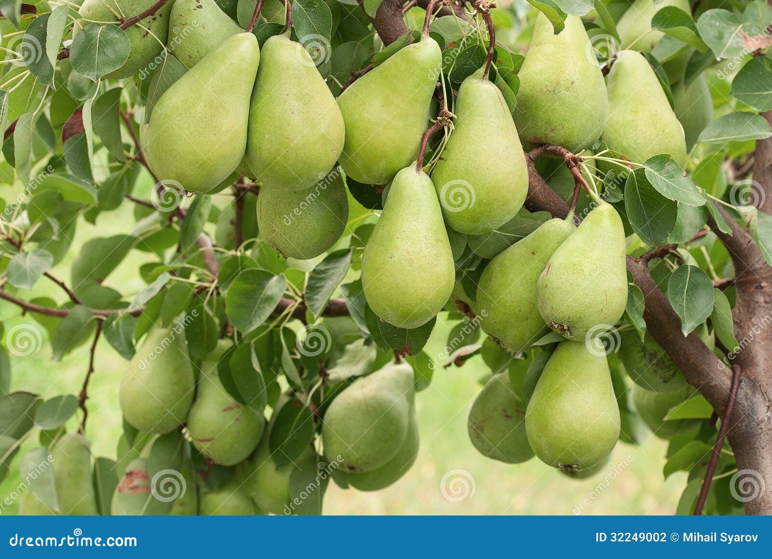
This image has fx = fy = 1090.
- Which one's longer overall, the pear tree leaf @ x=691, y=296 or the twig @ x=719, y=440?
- the twig
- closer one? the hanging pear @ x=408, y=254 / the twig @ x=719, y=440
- the hanging pear
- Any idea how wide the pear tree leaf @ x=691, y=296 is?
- roughly 3.4 cm
